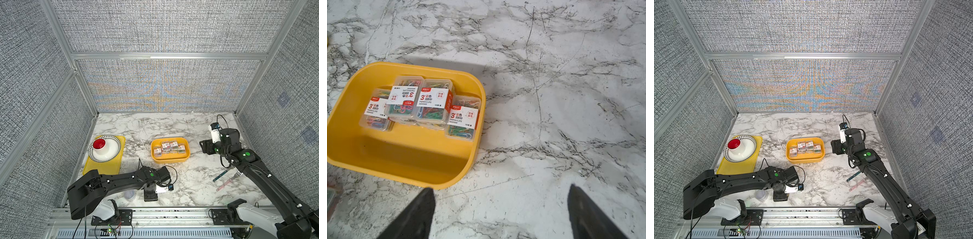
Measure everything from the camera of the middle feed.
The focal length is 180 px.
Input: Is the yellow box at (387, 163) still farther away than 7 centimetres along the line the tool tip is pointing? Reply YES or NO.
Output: YES
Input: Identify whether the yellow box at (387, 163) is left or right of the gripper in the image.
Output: left
